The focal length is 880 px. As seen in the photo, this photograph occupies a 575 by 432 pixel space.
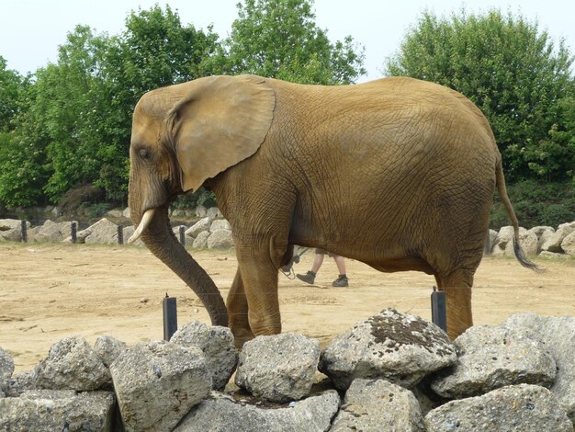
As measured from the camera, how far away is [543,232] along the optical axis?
799 inches

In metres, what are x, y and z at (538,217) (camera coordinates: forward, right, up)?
(24.62, 7.05, -0.04)

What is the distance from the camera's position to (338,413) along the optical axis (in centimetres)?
550

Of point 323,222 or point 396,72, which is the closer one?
point 323,222

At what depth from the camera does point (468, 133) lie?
277 inches

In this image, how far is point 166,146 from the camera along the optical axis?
301 inches

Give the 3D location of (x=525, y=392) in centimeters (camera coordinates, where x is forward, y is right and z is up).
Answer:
(529, 143, -106)

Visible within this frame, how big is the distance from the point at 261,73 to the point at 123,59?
17.6 ft

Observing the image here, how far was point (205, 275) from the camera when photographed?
26.1 feet

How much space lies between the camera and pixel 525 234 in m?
19.6

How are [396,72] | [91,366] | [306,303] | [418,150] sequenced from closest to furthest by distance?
[91,366] < [418,150] < [306,303] < [396,72]

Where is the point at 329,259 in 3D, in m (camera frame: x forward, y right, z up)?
(18.72, 0.89, -0.93)

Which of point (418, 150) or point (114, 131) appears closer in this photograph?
point (418, 150)

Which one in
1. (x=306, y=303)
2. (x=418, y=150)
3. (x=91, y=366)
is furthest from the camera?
(x=306, y=303)

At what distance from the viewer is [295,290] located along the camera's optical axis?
526 inches

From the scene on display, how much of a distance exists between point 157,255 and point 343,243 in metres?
1.80

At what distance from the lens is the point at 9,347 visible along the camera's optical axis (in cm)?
889

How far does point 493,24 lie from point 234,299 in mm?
23287

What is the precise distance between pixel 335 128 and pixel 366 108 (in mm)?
305

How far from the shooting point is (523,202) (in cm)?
2472

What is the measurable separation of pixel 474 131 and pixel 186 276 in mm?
2853

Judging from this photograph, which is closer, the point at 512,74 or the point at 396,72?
the point at 512,74

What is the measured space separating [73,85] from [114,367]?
35.6m
